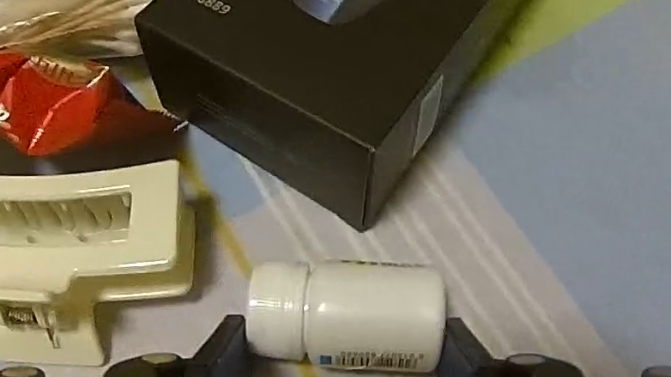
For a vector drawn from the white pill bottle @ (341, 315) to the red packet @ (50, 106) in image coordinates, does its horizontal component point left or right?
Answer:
left
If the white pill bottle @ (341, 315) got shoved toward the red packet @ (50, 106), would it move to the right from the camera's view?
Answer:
no
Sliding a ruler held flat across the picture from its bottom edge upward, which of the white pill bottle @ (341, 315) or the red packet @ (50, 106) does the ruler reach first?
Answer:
the white pill bottle
